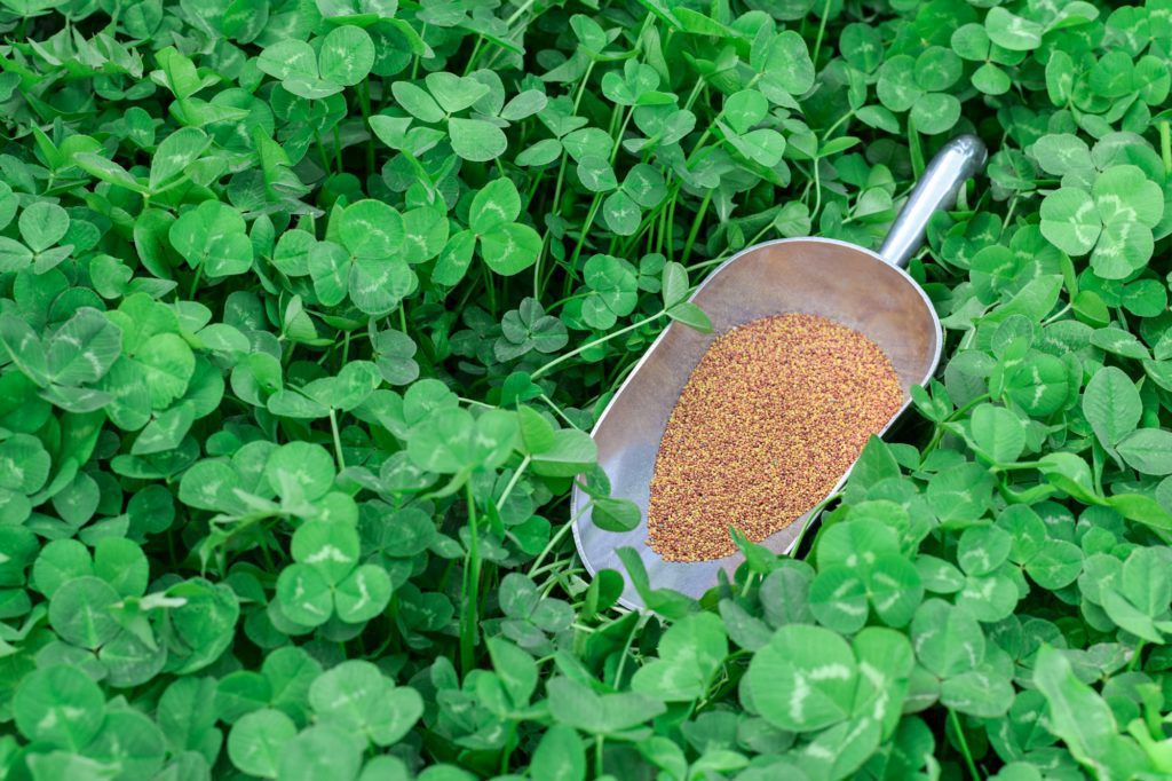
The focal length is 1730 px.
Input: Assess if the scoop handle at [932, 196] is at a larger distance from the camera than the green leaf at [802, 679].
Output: yes
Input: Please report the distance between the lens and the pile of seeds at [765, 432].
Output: 63.1 centimeters
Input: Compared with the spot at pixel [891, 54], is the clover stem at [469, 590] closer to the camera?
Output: yes
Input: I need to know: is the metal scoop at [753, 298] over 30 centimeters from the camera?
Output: yes
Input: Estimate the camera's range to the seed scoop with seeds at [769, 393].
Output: 64.1 centimeters
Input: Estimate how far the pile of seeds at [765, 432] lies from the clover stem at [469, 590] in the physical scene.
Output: 14.3 centimeters
